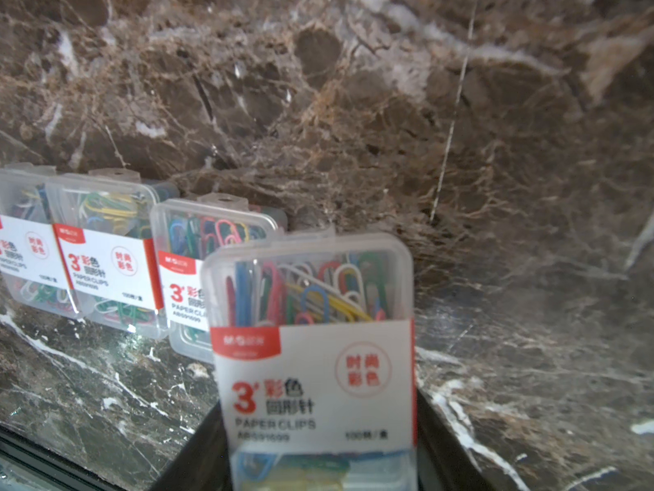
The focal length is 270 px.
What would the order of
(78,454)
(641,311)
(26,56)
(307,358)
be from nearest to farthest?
(307,358) → (641,311) → (26,56) → (78,454)

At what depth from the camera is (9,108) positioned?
0.445 ft

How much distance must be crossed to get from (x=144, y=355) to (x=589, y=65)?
24.8 centimetres

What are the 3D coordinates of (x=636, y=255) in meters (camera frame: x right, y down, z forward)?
(0.102, 0.003, 0.093)

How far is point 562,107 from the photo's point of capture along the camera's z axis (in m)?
0.084

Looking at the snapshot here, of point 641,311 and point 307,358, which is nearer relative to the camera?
point 307,358

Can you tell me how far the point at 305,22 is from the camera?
92 mm

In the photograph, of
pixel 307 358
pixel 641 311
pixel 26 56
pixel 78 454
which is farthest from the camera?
pixel 78 454

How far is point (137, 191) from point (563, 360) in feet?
0.601

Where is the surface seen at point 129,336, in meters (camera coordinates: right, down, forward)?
(-0.129, 0.056, 0.177)

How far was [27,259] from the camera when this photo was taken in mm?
133

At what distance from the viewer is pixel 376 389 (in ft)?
0.217

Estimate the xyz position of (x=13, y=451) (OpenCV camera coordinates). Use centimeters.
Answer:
(-34.9, 21.3, 29.8)

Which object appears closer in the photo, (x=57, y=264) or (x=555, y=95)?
(x=555, y=95)

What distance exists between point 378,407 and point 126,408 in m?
0.235

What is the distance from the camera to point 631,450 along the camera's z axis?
0.386 ft

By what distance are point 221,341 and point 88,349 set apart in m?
0.200

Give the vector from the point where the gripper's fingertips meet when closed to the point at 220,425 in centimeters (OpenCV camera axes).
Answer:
(-2.7, -0.5, -2.2)

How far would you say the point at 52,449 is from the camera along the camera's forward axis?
275mm

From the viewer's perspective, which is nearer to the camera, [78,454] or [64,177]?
[64,177]

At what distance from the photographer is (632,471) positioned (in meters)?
0.121

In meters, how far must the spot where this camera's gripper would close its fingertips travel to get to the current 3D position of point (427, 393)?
0.064

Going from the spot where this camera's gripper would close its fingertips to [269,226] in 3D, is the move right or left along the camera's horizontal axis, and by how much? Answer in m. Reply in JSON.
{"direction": "left", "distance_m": 0.020}

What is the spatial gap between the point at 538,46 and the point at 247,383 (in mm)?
119

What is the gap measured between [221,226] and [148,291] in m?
0.048

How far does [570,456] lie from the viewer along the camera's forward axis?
12.6cm

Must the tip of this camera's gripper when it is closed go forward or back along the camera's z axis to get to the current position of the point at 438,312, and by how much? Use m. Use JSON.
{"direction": "forward", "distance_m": 0.022}
